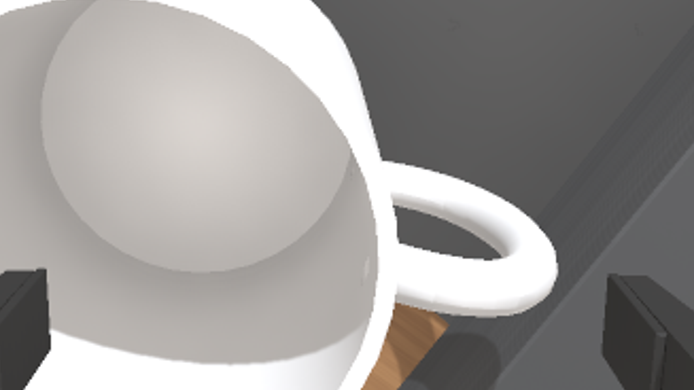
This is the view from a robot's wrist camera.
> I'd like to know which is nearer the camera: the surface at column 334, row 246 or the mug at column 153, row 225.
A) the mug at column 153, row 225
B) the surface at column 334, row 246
B
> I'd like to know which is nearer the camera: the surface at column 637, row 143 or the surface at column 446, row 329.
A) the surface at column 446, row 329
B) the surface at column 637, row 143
B
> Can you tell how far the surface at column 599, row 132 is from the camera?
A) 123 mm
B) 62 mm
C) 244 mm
C
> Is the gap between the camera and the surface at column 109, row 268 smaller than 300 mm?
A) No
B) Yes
B
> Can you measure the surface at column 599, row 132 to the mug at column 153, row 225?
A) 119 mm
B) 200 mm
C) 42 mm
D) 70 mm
A
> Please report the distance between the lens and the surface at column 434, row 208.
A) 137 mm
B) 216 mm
B
